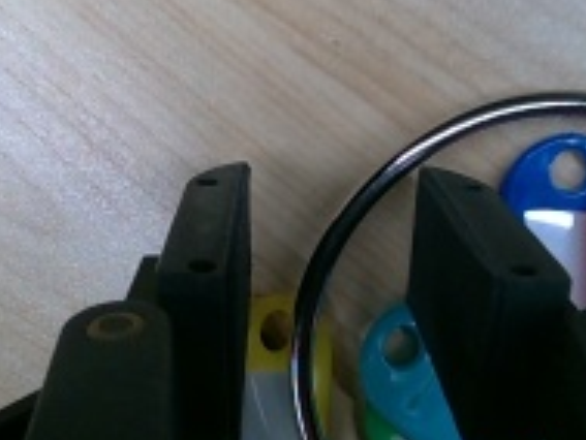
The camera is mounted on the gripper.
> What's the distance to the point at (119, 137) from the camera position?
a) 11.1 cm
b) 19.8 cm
a
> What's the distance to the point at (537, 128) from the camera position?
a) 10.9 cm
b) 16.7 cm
a
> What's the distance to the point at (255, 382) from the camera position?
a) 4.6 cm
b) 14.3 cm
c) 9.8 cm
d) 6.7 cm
c
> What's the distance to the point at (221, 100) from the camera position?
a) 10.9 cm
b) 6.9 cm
a
